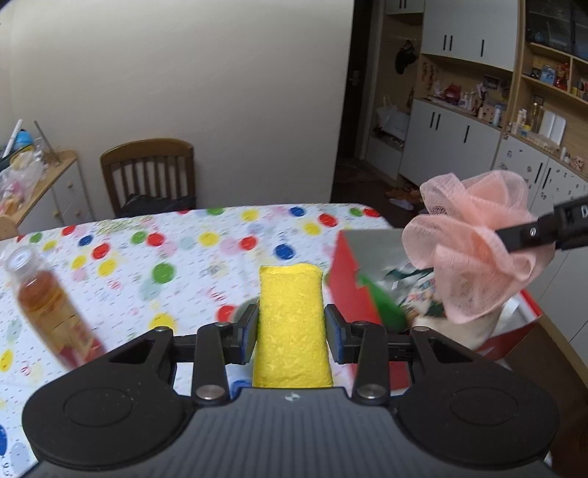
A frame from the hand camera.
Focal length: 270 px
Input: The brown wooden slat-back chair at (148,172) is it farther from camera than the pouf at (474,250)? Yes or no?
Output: Yes.
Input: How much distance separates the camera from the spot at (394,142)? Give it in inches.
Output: 103.2 inches.
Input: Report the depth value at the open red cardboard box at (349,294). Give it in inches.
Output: 13.6 inches.
